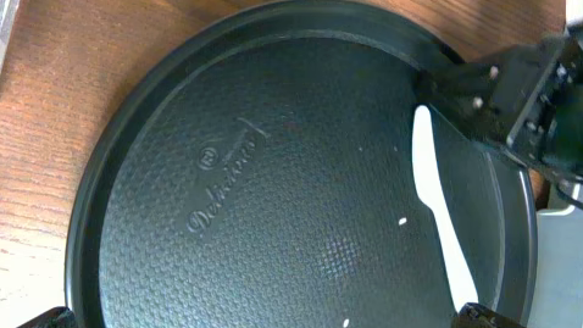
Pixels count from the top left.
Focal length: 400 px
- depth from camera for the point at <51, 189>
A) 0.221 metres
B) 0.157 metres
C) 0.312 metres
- A)
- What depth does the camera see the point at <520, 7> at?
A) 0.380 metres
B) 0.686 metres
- A)
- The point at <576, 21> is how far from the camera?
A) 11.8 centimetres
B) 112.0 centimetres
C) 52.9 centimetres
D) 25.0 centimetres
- D)
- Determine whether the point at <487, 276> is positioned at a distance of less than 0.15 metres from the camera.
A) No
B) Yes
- A)
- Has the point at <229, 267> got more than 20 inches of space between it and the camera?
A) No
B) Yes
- A)
